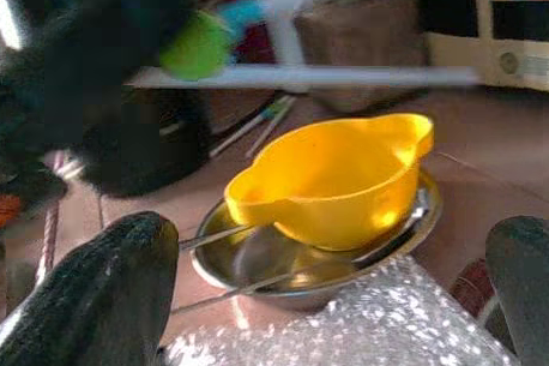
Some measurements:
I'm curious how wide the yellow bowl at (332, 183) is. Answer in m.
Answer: It measures about 0.12 metres.
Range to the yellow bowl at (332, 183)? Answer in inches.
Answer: Depth: 14 inches.
